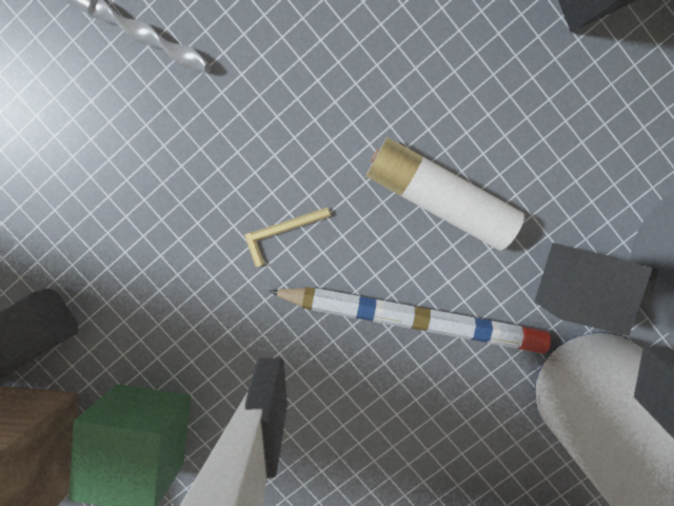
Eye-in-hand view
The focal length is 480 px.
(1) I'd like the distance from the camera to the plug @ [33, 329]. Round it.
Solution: 0.20 meters
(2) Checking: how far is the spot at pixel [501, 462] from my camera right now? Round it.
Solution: 0.23 meters
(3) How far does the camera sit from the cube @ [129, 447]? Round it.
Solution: 0.19 meters
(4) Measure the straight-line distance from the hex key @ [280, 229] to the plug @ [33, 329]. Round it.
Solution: 0.11 meters
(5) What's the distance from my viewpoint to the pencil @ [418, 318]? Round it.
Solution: 0.21 meters
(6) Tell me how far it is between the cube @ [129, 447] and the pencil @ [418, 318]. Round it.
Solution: 0.13 meters
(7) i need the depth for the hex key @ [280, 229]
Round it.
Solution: 0.21 meters
